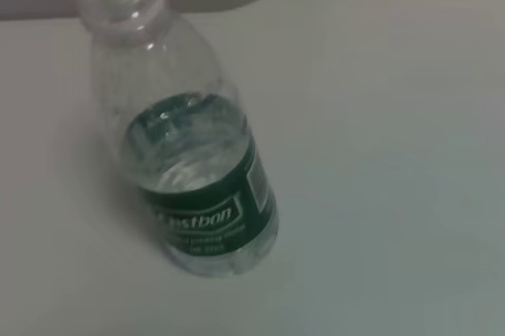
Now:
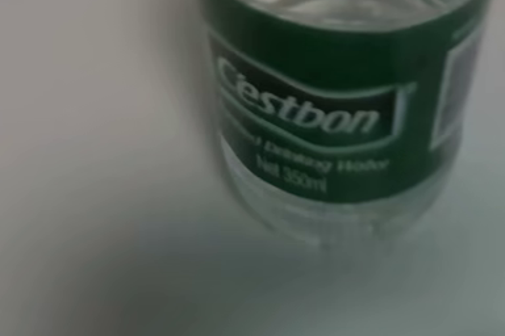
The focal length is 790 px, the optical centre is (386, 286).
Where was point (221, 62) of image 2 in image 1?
[160, 216]
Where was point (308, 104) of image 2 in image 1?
[201, 217]
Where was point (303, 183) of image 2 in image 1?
[213, 249]
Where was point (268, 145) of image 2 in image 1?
[192, 240]
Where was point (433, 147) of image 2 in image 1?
[261, 211]
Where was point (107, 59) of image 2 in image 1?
[92, 233]
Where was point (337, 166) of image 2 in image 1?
[224, 236]
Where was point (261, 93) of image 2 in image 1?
[181, 221]
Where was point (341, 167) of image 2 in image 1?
[226, 235]
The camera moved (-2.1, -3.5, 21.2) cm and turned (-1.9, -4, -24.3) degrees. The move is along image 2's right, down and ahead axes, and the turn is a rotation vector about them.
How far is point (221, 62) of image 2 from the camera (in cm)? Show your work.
In image 1: (160, 216)
Lens distortion: small
Corrected for the turn = (160, 216) rotated by (1.9, 4, 24.3) degrees = (269, 117)
Shift in y = 117 - 62 = 55 px
Pixels from centre = 117 - 286 = -169 px
Depth = (focal length * move down - pixels from centre * move ahead) / shift = (790 * (-3.5) - (-169) * 21.2) / 55 = (-2765 - (-3582.8)) / 55 = 817.8 / 55 = 14.9 cm
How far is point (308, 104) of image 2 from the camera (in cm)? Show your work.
In image 1: (201, 217)
Lens distortion: small
Corrected for the turn = (201, 217) rotated by (1.9, 4, 24.3) degrees = (306, 134)
Shift in y = 134 - 104 = 30 px
Pixels from centre = 134 - 286 = -152 px
Depth = (focal length * move down - pixels from centre * move ahead) / shift = (790 * (-3.5) - (-152) * 21.2) / 30 = (-2765 - (-3222.4)) / 30 = 457.4 / 30 = 15.2 cm
